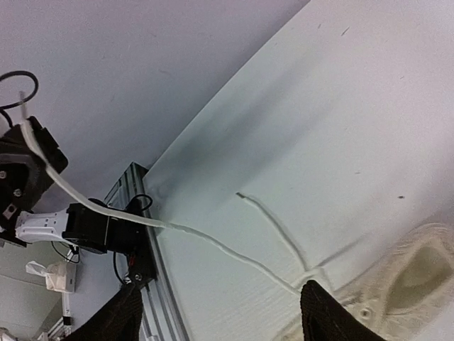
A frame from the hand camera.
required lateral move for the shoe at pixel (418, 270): Right.
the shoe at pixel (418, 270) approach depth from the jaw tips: 2.0 cm.
